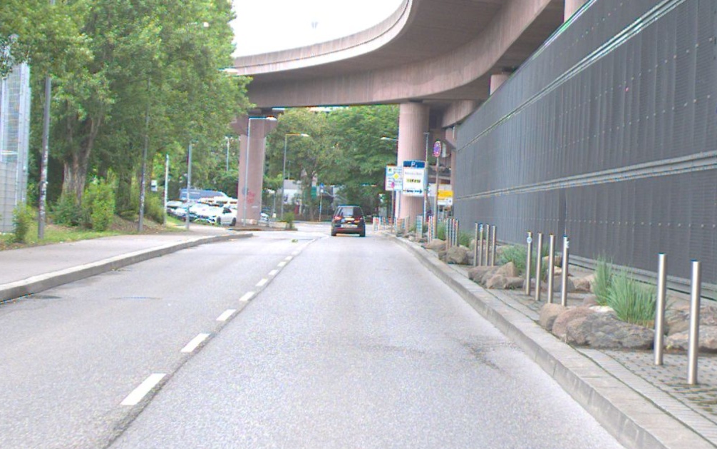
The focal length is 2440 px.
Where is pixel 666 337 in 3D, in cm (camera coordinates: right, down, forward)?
(276, 101, 2191)

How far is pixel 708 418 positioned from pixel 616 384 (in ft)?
9.05

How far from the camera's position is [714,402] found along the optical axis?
53.7 ft

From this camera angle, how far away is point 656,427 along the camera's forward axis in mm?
14670

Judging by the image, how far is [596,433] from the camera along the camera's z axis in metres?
15.9

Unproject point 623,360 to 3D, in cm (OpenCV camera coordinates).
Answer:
(220, 111, 2019)

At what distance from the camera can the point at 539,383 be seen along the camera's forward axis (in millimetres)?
19879

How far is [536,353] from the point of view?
76.0 ft

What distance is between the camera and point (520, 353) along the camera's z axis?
23193mm

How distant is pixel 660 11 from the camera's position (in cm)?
4390

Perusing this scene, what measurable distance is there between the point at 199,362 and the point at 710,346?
4582 mm

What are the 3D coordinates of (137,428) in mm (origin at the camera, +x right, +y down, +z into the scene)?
(-1426, 1308, 15788)

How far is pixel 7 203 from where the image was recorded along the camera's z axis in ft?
222

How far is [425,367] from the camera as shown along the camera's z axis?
2114cm
